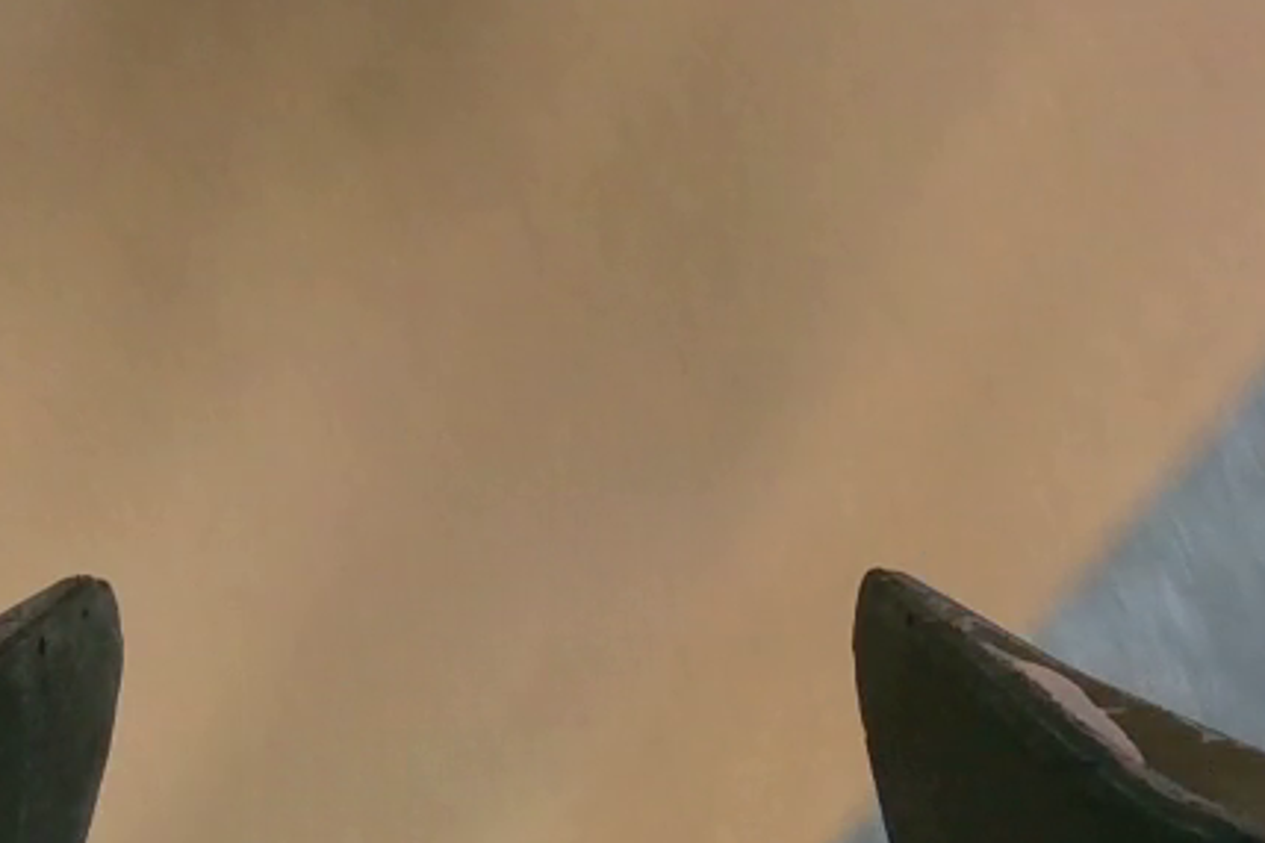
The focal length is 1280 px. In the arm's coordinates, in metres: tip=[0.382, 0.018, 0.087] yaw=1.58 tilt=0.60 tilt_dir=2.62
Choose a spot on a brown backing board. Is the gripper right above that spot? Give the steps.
Brown backing board: at (464, 201)
Going straight down, the gripper lands at: (337, 406)
Gap right in the image: about 0.022 m
Gap up in the image: about 0.034 m
Image right, in the arm's axes = (cos(yaw), sin(yaw)) = (cos(1.58), sin(1.58)) = (-0.009, 1.000)
Image up, in the arm's axes = (-sin(yaw), cos(yaw)) = (-1.000, -0.009)
Move = gap right * image right + gap up * image up = 0.022 * (-0.009, 1.000) + 0.034 * (-1.000, -0.009) = (-0.034, 0.022) m
New position = tip + move = (0.382, 0.018) + (-0.034, 0.022) = (0.348, 0.040) m
Distance to move = sqrt((-0.034)^2 + 0.022^2) = 0.040 m
Lined up (within 0.02 m)? 0.040 >= 0.02, so no
